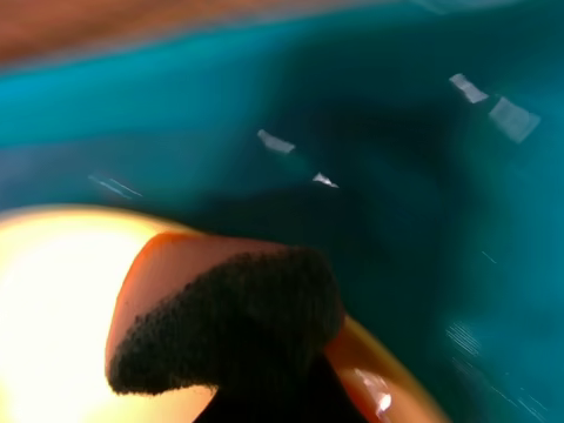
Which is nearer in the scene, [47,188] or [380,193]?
[380,193]

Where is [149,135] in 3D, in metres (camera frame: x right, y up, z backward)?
(-0.036, 0.021, -0.105)

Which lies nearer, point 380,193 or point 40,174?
point 380,193

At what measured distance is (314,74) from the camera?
0.298 ft

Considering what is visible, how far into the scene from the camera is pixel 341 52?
3.47 inches

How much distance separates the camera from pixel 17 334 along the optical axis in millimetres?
131

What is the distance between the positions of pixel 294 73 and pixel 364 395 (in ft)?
0.279

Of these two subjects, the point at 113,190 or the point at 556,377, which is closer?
the point at 556,377

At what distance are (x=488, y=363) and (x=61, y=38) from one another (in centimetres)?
14.4

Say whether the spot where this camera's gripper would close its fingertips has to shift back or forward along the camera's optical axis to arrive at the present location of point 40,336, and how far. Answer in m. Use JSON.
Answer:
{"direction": "forward", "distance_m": 0.034}

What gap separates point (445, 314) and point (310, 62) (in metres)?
0.070

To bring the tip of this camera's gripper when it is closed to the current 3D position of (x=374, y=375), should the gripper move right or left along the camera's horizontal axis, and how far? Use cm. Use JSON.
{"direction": "right", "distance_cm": 2.5}

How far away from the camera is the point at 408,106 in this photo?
0.087 m

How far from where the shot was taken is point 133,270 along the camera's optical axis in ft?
0.364

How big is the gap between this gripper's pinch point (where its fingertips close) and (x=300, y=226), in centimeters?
3.2

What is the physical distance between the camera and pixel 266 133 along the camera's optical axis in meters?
0.097

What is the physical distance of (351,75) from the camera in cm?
8.9

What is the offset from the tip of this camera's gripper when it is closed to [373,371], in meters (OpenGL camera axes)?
(0.025, -0.008, -0.006)

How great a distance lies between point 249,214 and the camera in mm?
103

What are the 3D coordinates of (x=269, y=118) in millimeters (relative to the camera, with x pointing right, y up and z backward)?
(-3, 23, -96)

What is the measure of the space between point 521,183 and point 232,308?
2.70 inches

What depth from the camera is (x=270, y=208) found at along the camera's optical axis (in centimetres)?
10.2

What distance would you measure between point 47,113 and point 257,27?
0.067 metres

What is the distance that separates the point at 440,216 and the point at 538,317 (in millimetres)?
33

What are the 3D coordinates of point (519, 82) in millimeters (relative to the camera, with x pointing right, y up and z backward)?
(51, 27, -81)
